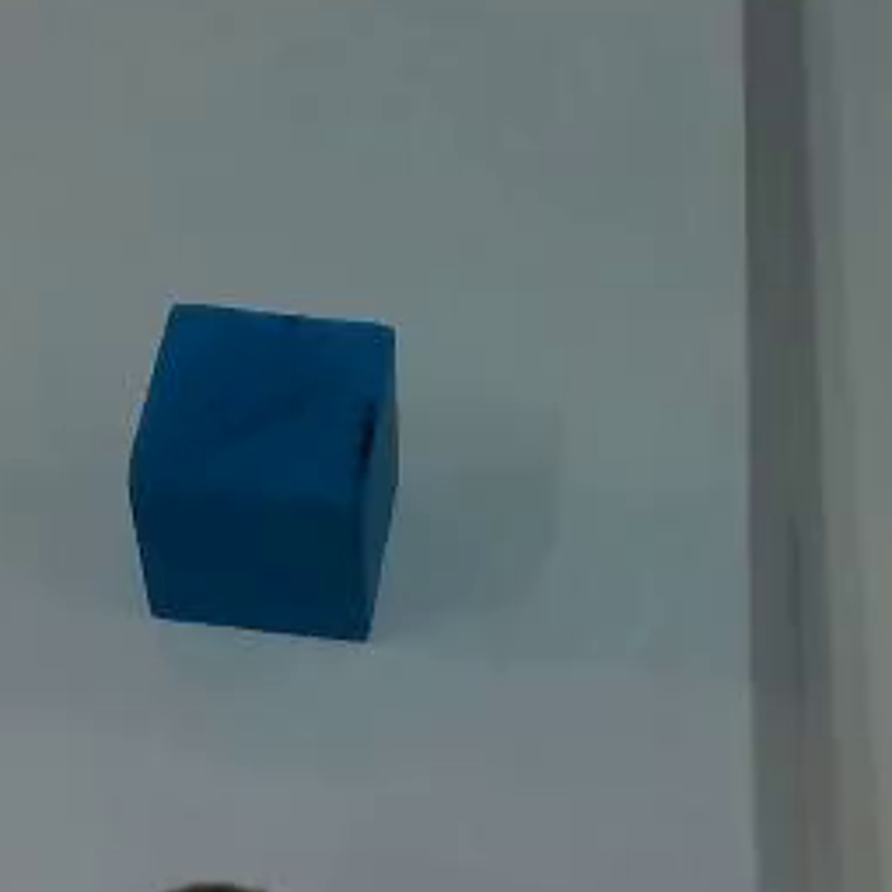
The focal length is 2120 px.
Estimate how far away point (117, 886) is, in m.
0.430
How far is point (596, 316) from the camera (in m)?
0.527
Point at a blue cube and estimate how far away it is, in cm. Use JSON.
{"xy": [264, 463], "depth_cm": 42.9}
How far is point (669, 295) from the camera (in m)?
0.530
